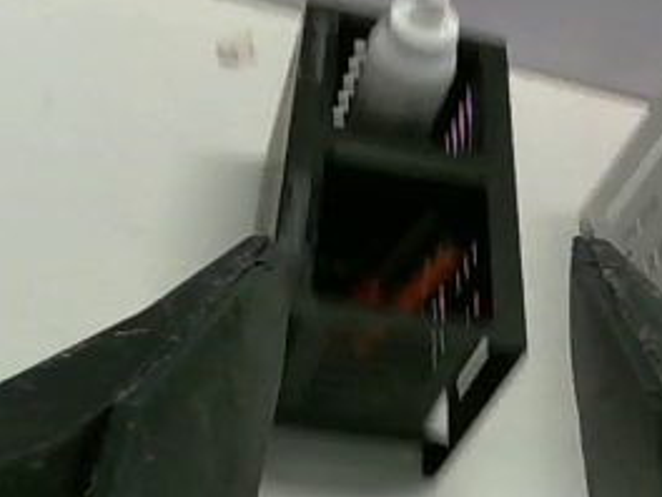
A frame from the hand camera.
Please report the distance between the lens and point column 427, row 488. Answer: Its depth is about 49.7 cm.
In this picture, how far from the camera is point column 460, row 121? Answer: Approximately 49.8 cm.
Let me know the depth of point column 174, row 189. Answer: Roughly 56.9 cm from the viewpoint.
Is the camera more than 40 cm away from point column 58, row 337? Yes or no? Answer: yes
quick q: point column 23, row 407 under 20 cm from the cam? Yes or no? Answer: yes
